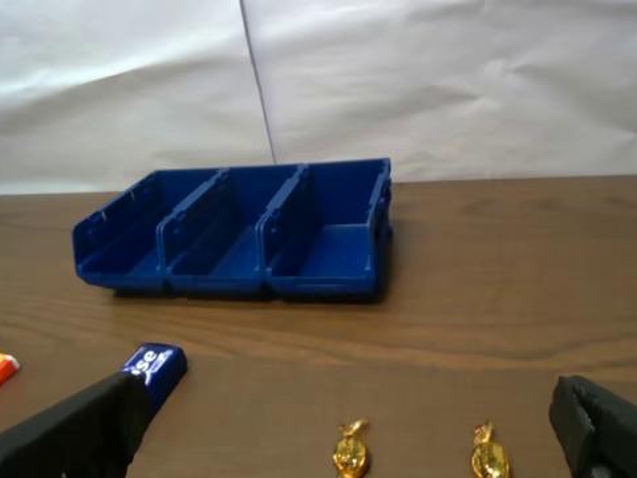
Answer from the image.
[INFO] farther item, the spot at pixel column 291, row 79 vs the gold candies near column 351, row 450: spot at pixel column 291, row 79
[INFO] excess range of the spot at pixel column 63, row 122 relative to the spot at pixel column 409, row 175 (cm): 12.1
[INFO] measured distance the gold candies near column 351, row 450 to the blue candy near column 155, row 368 (cm): 16.1
[INFO] viewer distance to the blue candy near column 155, row 368 (cm): 33.2
[INFO] the spot at pixel column 259, row 441-to-spot at pixel column 136, row 287 depth gap (cm): 15.6
[INFO] viewer distance to the spot at pixel column 150, row 287 (cm): 43.8
[INFO] camera range to the spot at pixel column 430, row 316 (cm): 36.2
[INFO] d(the spot at pixel column 136, row 287, the spot at pixel column 430, row 316) (cm): 28.7
